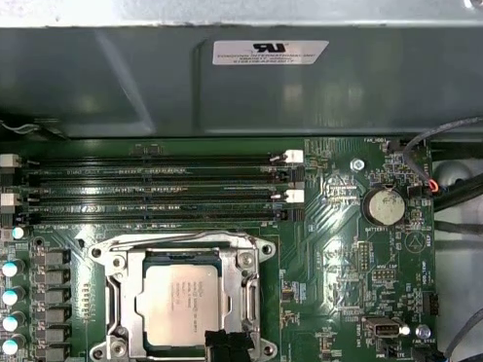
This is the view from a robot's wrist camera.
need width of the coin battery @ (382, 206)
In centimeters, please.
2.3 cm
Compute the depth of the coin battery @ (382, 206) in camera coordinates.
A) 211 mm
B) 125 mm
A) 211 mm
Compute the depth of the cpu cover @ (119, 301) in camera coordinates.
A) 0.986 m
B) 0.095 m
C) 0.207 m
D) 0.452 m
C) 0.207 m
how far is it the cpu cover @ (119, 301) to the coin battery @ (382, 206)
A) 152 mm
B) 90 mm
A) 152 mm
